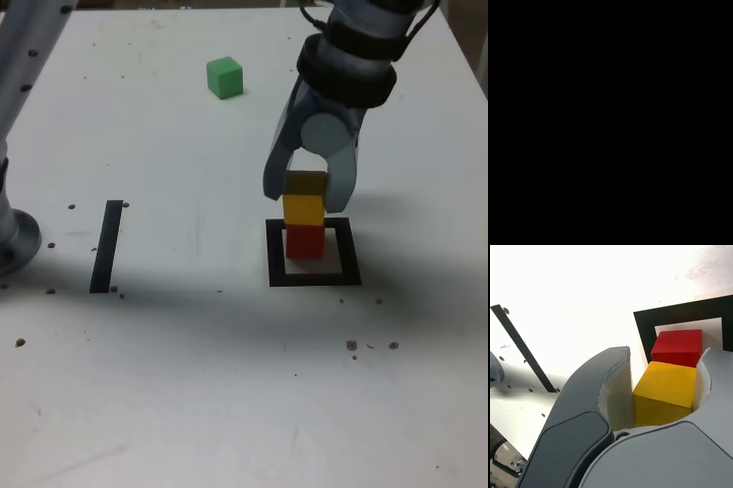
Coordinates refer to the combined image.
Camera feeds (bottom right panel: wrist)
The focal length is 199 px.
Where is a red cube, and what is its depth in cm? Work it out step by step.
Location: (677, 347)
Opposite edges: (653, 348), (702, 348)
Size in the image = 702 - 653 = 49 px
Real size ≈ 4.1 cm
Depth = focal length × real size / size in the image = 199 × 4.1 / 49 = 16.7 cm
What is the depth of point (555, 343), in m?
0.256
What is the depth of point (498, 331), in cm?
27.9
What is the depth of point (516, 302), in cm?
23.6
